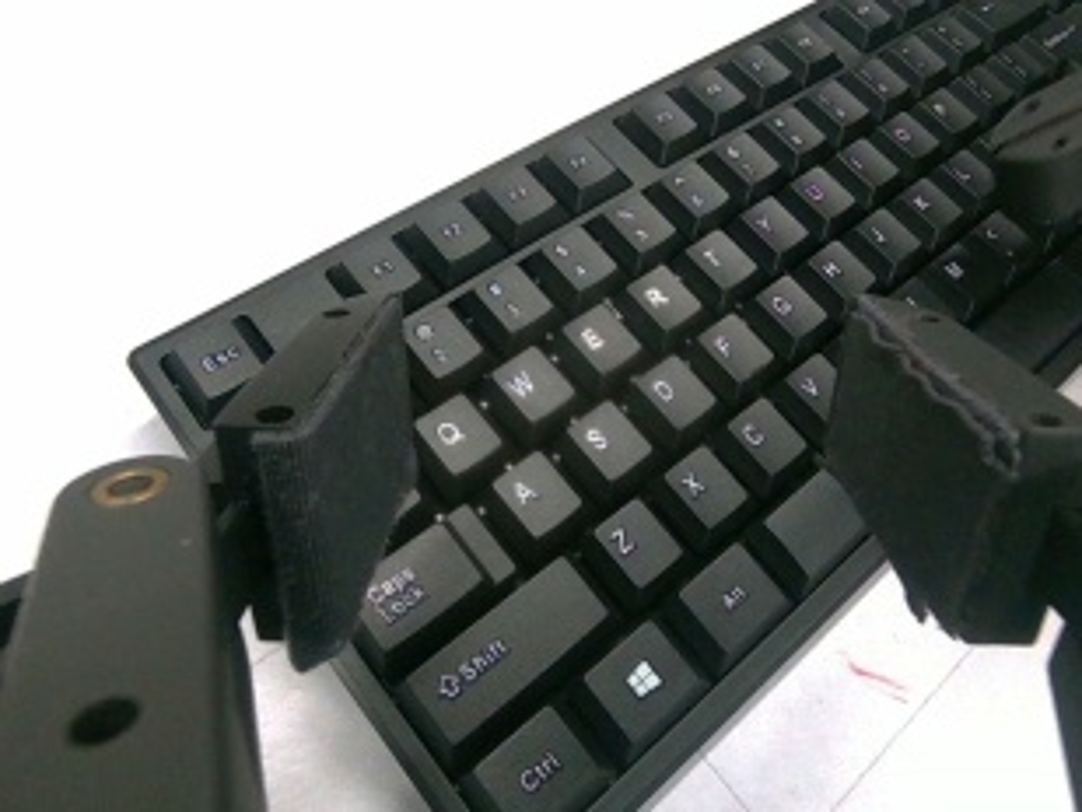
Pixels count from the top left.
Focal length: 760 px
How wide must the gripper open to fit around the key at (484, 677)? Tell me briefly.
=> The key at (484, 677): about 16 millimeters.
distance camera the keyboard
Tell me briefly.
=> The depth is 145 millimeters.
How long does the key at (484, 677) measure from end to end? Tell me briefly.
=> It comes to about 38 millimeters.
